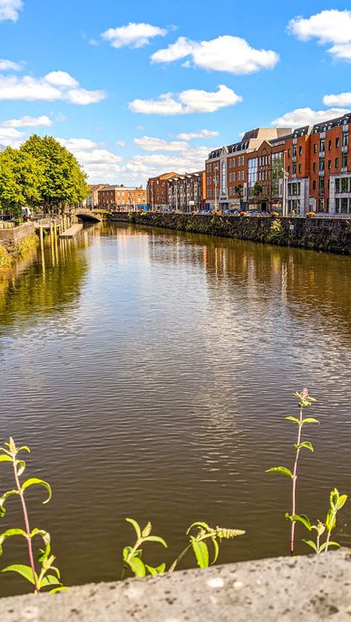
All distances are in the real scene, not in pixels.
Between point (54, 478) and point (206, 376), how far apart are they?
712 cm

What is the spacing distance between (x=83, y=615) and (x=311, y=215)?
69.9 meters

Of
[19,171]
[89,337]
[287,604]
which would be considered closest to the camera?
[287,604]

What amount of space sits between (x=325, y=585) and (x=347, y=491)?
803cm

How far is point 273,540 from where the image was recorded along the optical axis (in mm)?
9192

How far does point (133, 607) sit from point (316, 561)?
3.73 ft

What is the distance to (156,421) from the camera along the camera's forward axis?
14.1 metres

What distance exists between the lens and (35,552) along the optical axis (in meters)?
8.99

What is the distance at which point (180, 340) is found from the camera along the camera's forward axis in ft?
72.1

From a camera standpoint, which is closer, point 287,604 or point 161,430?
point 287,604

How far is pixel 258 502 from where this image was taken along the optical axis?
411 inches

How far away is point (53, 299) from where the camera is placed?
31.8 meters

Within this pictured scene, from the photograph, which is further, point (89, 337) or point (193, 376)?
point (89, 337)

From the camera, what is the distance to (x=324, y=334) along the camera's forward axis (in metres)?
23.1

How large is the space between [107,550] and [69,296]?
976 inches

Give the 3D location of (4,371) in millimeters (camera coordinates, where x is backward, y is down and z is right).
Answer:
(-18229, 1898, -5331)

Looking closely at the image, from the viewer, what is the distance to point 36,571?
8.44 m

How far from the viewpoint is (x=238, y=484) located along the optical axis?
11.1m

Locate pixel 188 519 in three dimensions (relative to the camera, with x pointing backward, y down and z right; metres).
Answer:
(-9.88, 3.50, 0.21)

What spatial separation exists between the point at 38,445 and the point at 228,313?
51.9 ft

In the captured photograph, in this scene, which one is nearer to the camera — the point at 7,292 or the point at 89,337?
the point at 89,337

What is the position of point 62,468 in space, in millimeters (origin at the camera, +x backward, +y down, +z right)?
(-11741, 3162, -2273)

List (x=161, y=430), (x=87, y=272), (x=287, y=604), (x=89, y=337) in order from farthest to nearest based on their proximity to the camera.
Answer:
(x=87, y=272), (x=89, y=337), (x=161, y=430), (x=287, y=604)
